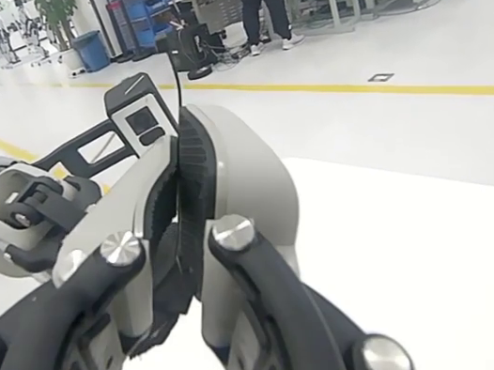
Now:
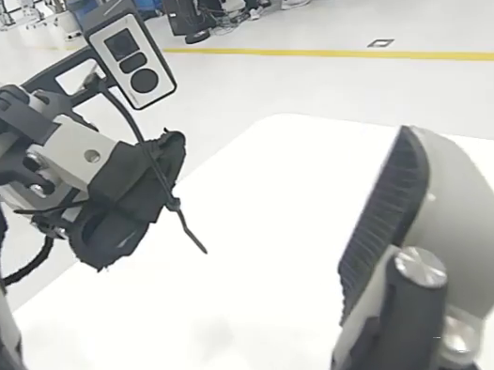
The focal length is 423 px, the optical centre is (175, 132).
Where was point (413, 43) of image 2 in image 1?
[413, 77]
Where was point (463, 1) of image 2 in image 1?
[459, 35]
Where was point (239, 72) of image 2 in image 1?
[242, 107]
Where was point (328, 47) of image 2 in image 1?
[329, 81]
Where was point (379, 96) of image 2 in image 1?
[382, 130]
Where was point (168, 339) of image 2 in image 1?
out of view
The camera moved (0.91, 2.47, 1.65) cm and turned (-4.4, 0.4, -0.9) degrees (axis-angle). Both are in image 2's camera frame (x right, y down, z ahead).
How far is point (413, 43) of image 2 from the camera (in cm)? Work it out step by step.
Match in image 1: (413, 77)
Lens distortion: small
With the camera's turn undone = (413, 77) rotated by (4.4, -0.4, 0.9) degrees = (413, 48)
Shift in y = 48 - 43 = 5 px, too small to triangulate
Depth by eye: about 244.4 cm
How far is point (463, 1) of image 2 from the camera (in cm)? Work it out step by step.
Match in image 1: (459, 35)
Lens distortion: small
With the camera's turn undone = (459, 35) rotated by (4.4, -0.4, 0.9) degrees = (462, 5)
Shift in y = 5 - 1 = 4 px, too small to triangulate
Depth by eye: about 273.8 cm
